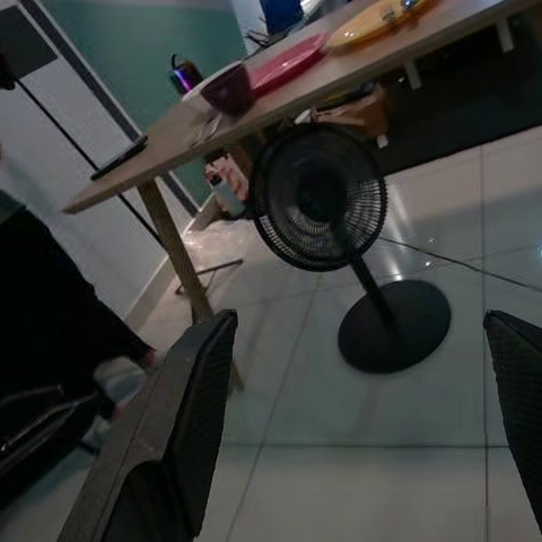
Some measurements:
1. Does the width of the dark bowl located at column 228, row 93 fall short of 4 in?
yes
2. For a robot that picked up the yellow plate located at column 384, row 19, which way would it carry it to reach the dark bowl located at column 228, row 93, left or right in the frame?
left
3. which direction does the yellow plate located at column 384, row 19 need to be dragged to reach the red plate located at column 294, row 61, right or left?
left
